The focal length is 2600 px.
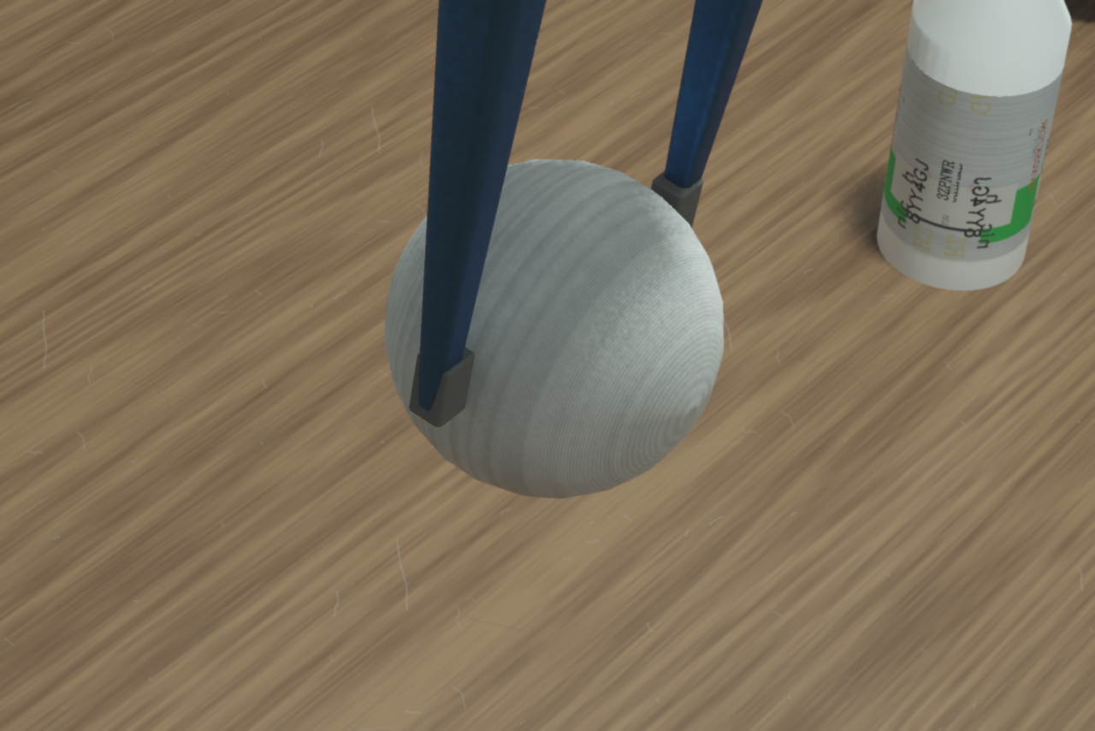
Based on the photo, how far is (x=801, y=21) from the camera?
115.0 cm

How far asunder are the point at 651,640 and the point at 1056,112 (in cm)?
36.0

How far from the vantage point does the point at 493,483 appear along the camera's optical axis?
19.89 inches

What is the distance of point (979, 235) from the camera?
39.20 inches

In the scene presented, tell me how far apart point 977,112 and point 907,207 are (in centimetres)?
5.7

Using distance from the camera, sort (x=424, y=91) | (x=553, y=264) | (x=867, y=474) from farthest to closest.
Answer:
(x=424, y=91), (x=867, y=474), (x=553, y=264)

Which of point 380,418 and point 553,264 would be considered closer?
point 553,264

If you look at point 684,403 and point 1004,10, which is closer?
point 684,403

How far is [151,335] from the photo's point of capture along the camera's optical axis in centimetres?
97.5

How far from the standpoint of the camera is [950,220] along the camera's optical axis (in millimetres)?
992

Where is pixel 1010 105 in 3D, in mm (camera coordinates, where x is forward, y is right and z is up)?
(956, 170, 95)

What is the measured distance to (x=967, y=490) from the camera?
0.93m

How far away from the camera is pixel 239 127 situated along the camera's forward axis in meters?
1.07

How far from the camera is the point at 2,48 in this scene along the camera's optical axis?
3.645 ft

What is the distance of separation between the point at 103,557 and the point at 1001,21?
37.1 cm

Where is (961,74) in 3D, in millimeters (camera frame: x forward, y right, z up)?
(950, 151, 106)

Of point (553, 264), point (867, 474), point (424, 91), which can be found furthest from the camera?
point (424, 91)

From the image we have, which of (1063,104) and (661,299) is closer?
(661,299)

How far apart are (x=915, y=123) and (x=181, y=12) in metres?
0.34

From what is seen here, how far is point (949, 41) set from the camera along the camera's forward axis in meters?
0.95

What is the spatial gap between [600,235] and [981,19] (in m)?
0.49

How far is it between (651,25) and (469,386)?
679mm

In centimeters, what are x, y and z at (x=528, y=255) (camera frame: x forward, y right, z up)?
(48.2, -0.4, 2.0)
